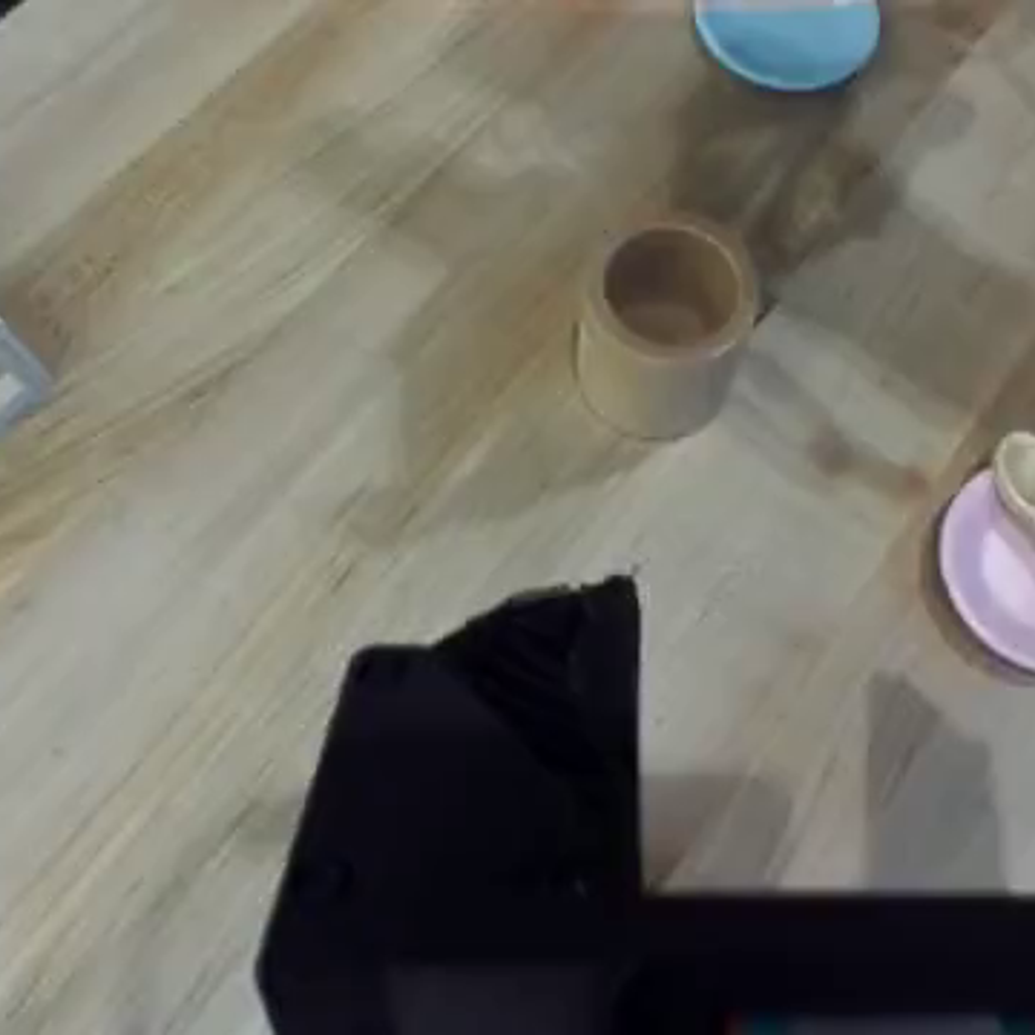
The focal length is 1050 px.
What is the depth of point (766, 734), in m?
0.35
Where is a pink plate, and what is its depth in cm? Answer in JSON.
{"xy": [1010, 602], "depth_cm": 37.1}
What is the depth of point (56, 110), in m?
0.41
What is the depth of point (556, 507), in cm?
37.1
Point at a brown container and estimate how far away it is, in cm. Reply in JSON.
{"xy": [671, 286], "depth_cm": 36.5}
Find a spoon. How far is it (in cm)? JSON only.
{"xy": [1030, 464], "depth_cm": 37.5}
